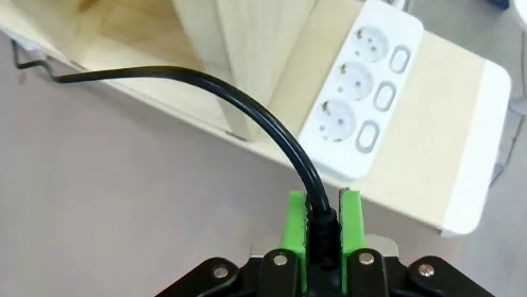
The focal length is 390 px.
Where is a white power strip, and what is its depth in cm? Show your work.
Pixel: (352, 112)
Edge pixels: (328, 76), (396, 106)
Apparent size = √((396 - 328)² + (106 - 76)²) = 74 px
True size ≈ 6.9 cm
Distance = focal length · true size / apparent size = 390 · 6.9 / 74 = 36.4 cm
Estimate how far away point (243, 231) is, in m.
0.390
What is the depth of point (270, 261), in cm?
10.3
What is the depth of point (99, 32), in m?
0.353
